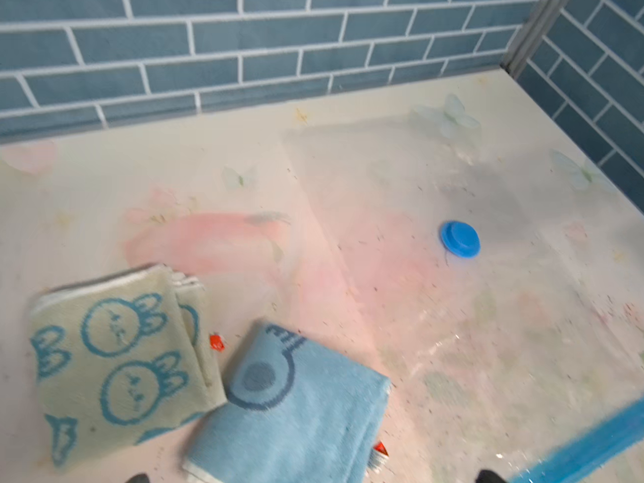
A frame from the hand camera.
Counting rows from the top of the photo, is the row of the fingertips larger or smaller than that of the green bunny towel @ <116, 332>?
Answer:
Larger.
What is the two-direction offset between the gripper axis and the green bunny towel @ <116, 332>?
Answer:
Left 168 millimeters, then down 72 millimeters.
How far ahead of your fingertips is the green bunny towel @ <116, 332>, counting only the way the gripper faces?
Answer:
Roughly 177 millimeters.
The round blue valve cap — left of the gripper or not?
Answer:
No.
